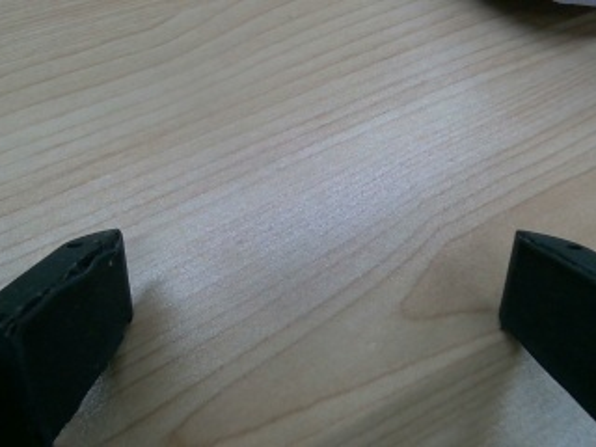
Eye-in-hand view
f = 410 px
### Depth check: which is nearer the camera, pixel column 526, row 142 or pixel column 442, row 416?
Pixel column 442, row 416

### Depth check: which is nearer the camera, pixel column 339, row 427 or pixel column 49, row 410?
Pixel column 49, row 410

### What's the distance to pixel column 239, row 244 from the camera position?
11 centimetres

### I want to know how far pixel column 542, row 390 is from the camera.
9 centimetres

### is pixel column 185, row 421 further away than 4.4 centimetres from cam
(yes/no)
Yes

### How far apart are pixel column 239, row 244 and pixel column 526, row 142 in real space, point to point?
9 centimetres

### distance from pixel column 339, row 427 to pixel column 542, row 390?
5 centimetres

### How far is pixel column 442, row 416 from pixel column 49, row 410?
8 centimetres

